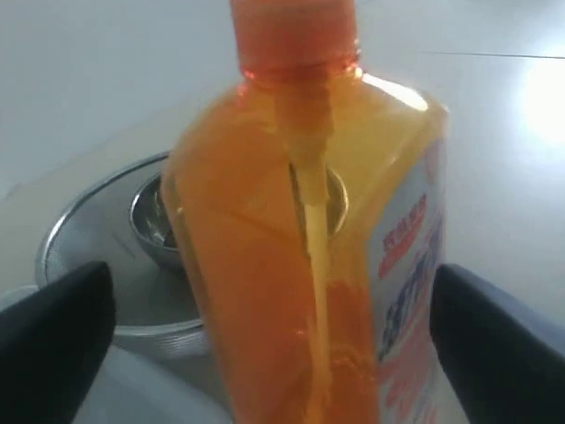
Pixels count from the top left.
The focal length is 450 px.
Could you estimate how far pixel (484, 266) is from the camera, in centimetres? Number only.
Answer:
34.9
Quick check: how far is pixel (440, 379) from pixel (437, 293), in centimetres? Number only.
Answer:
19.3
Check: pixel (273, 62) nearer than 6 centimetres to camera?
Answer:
No.
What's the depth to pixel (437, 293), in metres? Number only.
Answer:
0.117
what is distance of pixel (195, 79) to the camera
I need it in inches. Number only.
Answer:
29.0
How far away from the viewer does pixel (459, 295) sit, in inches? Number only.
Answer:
4.2
